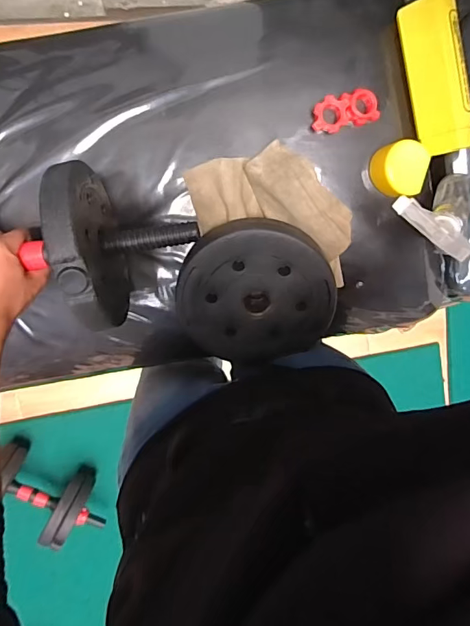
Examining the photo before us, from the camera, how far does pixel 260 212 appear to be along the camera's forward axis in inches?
21.02

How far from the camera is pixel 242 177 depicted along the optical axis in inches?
20.49

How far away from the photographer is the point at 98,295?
42.8cm

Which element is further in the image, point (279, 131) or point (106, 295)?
point (279, 131)

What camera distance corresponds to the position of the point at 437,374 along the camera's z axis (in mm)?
1315

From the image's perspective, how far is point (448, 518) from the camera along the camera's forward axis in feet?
0.62

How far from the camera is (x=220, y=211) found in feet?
1.74

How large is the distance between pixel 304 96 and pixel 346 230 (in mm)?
175

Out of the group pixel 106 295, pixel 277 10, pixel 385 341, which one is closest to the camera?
pixel 106 295

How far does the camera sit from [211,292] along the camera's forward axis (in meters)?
0.54

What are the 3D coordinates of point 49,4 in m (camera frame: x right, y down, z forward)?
(-0.440, -0.733, 1.015)

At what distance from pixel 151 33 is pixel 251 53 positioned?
119 millimetres

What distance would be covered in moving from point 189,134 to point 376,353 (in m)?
0.95

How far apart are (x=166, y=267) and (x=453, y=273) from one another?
0.41m

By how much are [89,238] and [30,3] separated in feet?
3.11

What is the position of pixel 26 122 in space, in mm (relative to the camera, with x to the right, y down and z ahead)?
(-249, -231, 534)

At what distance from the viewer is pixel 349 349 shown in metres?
1.29

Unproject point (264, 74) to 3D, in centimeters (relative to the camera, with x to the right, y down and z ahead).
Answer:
(3.5, -29.0, 51.5)

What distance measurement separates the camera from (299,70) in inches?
20.28

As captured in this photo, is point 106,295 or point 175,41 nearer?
point 106,295

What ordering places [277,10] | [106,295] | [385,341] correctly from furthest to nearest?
[385,341], [277,10], [106,295]

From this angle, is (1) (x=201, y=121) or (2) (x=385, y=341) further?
(2) (x=385, y=341)

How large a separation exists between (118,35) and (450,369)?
4.007 ft
